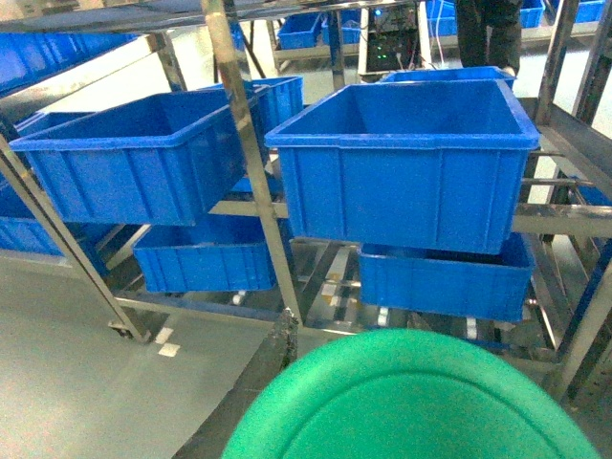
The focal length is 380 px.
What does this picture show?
Several blue bins sit on metal racks above a plain floor, with a smooth, round green object close to the camera at the bottom.
What's the spatial distance between pixel (15, 171) and the spot located at (411, 403)? (in centimetres)
123 centimetres.
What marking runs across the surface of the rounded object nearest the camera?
A curved ring or groove
What's the depth to the spot located at (411, 403)? (in centimetres)
8 centimetres.
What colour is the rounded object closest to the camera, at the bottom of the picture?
It is green.
